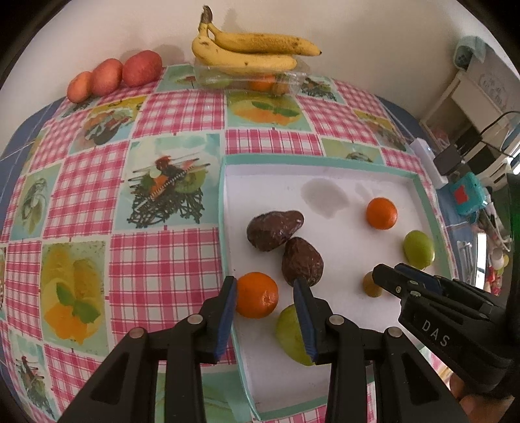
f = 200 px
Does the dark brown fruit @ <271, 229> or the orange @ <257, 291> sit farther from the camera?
dark brown fruit

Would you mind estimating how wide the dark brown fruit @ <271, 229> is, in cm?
3

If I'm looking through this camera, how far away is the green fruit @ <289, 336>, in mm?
125

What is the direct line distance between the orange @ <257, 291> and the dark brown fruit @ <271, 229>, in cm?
5

